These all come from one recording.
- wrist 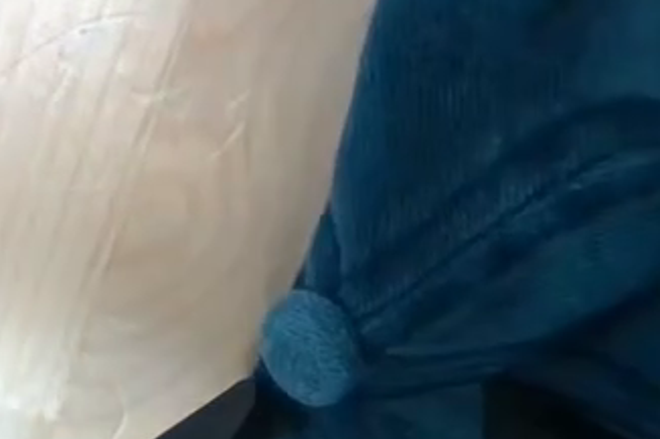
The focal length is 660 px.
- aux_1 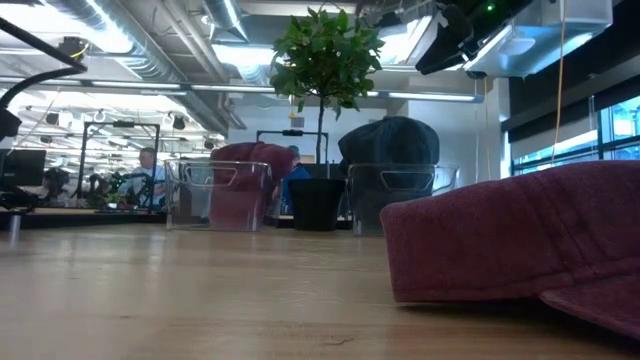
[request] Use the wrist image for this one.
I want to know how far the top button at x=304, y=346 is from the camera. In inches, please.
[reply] approximately 4 inches
